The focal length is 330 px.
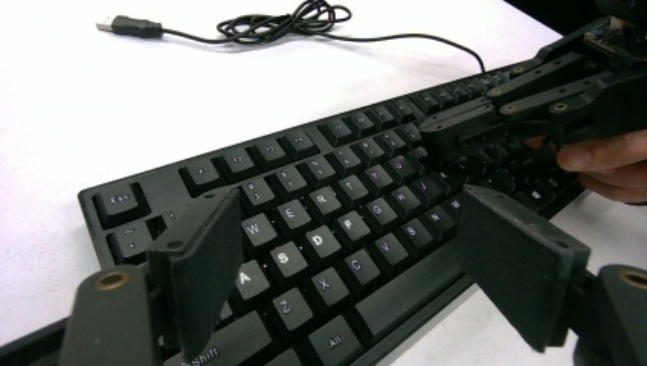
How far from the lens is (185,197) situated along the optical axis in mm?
156

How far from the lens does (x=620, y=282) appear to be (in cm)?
6.1

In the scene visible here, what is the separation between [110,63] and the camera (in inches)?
9.11

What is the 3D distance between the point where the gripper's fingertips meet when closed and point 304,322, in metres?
0.055

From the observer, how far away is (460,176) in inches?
8.08

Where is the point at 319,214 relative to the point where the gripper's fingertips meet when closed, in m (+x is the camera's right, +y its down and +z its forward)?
(-0.011, 0.008, 0.052)

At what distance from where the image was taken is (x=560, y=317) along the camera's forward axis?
0.226 feet

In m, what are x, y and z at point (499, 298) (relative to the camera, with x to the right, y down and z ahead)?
(0.046, 0.030, 0.086)

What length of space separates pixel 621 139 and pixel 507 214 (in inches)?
5.36

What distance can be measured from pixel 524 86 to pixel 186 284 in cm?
19.3

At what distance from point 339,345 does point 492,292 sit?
0.067 m

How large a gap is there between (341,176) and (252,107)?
0.091m

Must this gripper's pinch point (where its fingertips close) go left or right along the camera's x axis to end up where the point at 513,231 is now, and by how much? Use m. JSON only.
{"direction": "right", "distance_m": 0.036}

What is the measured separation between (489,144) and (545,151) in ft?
0.312

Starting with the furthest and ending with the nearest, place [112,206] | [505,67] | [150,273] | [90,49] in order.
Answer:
[505,67] > [90,49] > [112,206] > [150,273]

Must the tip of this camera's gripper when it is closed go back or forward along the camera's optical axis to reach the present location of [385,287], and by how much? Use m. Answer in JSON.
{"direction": "forward", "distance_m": 0.037}

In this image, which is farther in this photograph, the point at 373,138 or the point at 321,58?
the point at 321,58

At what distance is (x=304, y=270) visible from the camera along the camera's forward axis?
0.146 metres

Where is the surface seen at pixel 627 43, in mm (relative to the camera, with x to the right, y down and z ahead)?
(151, -69, 163)

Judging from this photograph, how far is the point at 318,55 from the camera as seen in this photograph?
297 millimetres

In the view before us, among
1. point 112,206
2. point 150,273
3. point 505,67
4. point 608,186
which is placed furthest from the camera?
point 505,67

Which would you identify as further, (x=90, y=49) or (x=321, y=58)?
(x=321, y=58)

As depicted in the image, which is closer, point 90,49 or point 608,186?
point 608,186

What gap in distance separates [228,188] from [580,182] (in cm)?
23.4

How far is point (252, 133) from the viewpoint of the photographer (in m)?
0.218

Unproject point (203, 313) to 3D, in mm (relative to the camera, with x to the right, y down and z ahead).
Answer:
(-27, 29, 75)

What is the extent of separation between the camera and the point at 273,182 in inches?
6.79
